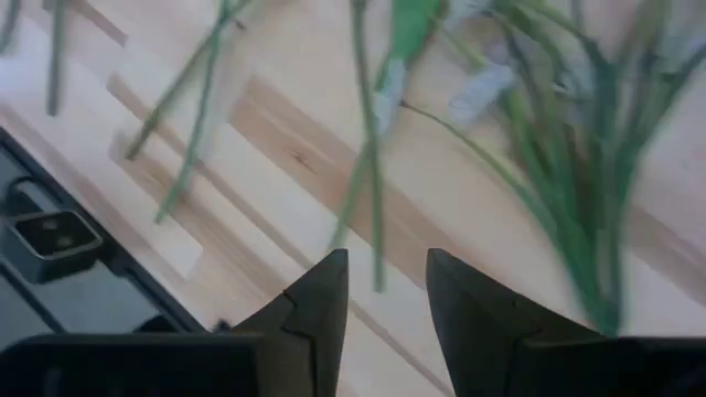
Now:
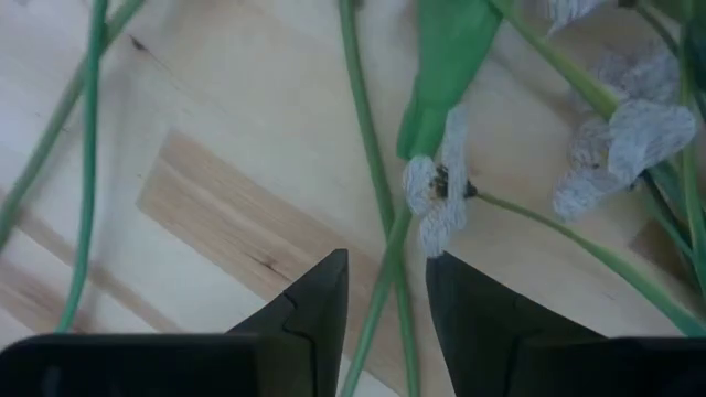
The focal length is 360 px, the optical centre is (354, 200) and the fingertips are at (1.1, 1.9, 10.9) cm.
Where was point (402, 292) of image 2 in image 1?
[374, 183]
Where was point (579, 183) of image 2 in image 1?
[465, 96]
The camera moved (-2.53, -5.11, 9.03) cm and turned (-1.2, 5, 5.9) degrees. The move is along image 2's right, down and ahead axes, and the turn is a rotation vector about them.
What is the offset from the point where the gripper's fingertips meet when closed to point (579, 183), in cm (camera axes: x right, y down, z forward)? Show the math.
Same point in image 1: (465, 96)
Lens distortion: small
Without the rotation = (465, 96) rotated by (1.2, -5, -5.9) degrees = (421, 81)
Parallax in x = 421 - 579 = -158 px
Pixels from centre = 421 - 354 = 67 px
Depth = (focal length * move right - pixels from centre * move ahead) / parallax = (360 * (-2.53) - 67 * 9.03) / (-158) = (-910.8 - 605.01) / (-158) = -1515.81 / (-158) = 9.6 cm
Right of the camera = (x - centre x) * depth / focal length = (579 - 354) * 9.6 / 360 = 6.0 cm
Down from the camera = (y - centre y) * depth / focal length = (183 - 200) * 9.6 / 360 = -0.5 cm
From the fingertips = (right, down, depth) - fingertips = (6.0, -0.5, 9.6) - (1.1, 1.9, 10.9) = (4.9, -2.4, -1.3) cm
If I closed now, would that point be between the fingertips? no
